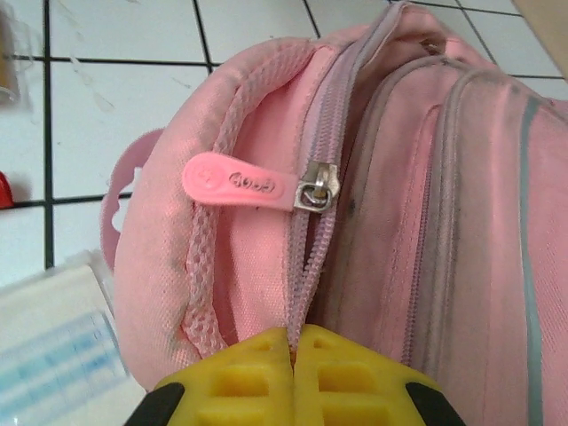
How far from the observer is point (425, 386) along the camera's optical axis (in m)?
0.06

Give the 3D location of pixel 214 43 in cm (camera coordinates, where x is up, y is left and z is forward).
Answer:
(13.0, 5.2, 26.0)

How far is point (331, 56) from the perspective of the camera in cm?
12.3

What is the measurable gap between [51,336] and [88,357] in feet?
0.06

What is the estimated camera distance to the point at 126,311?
9.1 cm

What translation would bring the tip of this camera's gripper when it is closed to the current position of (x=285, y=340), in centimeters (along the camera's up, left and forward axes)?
(0.6, 0.2, -1.2)

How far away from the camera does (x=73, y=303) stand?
0.535 feet

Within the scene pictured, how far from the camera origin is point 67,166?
0.627 feet

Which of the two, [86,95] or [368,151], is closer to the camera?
[368,151]

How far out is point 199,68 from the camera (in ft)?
0.81

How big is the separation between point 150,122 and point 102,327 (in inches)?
4.85

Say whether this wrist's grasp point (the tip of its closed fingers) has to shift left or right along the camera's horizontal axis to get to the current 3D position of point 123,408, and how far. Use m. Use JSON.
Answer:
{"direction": "left", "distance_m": 0.072}

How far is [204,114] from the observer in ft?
0.32

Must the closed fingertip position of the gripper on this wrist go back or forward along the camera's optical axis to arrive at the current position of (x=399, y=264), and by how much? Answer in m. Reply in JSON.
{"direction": "forward", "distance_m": 0.038}

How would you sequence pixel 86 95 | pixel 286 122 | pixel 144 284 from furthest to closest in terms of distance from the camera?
pixel 86 95
pixel 286 122
pixel 144 284

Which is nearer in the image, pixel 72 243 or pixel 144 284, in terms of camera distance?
pixel 144 284

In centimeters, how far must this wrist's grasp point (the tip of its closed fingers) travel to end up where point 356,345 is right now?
2.2

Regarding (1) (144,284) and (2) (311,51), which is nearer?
(1) (144,284)

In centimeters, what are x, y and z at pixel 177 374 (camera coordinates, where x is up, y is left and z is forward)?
(-3.0, 2.0, 6.7)

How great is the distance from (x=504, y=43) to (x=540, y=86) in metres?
0.06

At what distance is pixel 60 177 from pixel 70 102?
0.168 feet

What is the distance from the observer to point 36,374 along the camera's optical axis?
5.83 inches

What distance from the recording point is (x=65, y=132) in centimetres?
19.9

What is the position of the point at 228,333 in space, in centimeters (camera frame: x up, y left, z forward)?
(-3.2, 1.5, 9.5)

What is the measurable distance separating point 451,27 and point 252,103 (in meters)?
0.36

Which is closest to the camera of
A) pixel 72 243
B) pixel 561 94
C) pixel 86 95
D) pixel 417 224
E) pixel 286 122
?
pixel 286 122
